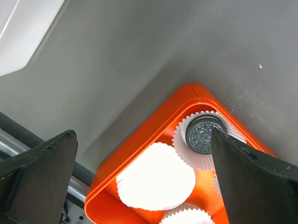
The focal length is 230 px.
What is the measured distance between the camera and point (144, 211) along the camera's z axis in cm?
31.4

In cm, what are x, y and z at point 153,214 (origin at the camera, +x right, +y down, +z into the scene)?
(0.6, 13.8, 31.6)

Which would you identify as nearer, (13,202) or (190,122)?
(13,202)

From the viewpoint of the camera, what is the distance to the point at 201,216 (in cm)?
28.5

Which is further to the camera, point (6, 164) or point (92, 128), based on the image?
point (92, 128)

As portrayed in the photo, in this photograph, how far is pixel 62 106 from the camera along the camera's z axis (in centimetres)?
26.8

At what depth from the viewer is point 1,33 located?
16.8cm

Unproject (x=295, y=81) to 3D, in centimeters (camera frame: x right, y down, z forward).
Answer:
(15.6, -3.3, 24.8)

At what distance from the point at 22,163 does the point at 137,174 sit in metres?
0.204

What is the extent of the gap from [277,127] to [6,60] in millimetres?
291

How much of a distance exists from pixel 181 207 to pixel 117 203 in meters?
0.083

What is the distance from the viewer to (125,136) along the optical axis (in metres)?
0.278

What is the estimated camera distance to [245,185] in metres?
0.100

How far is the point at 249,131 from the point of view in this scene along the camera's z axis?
257 millimetres

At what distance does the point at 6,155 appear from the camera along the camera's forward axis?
29.5 centimetres

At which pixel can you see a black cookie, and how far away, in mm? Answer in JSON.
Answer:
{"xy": [203, 135], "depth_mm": 258}

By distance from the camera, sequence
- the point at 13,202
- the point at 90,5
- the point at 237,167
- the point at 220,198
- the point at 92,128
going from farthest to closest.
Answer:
the point at 220,198, the point at 92,128, the point at 90,5, the point at 237,167, the point at 13,202

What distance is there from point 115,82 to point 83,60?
42mm
